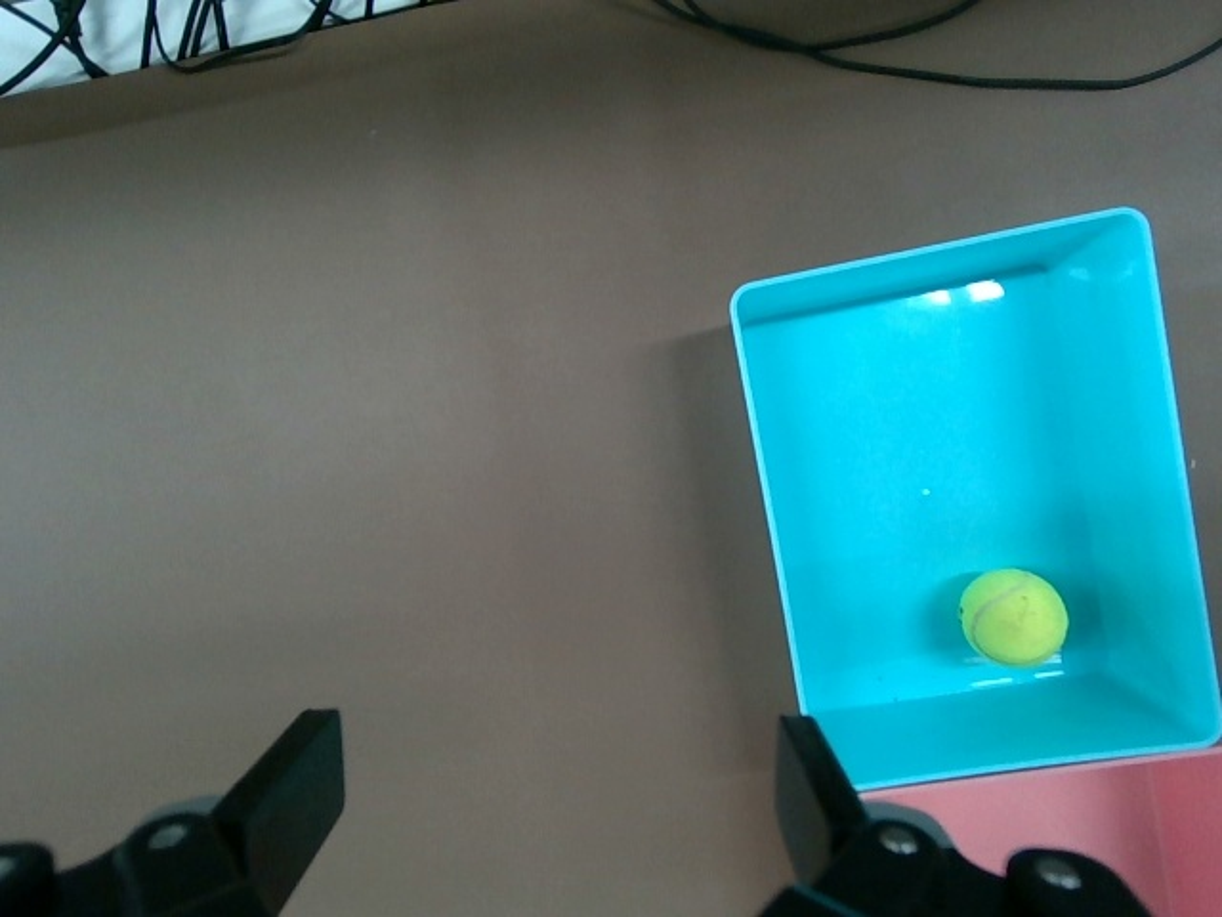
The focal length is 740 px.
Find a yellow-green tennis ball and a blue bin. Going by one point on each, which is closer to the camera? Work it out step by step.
Yellow-green tennis ball: pixel (1012, 612), depth ≈ 48.1 cm
Blue bin: pixel (961, 402), depth ≈ 52.9 cm
Depths: 48.1 < 52.9
Closer to the camera: yellow-green tennis ball
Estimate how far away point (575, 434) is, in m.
0.560
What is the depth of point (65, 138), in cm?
58.8
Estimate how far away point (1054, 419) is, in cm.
52.3
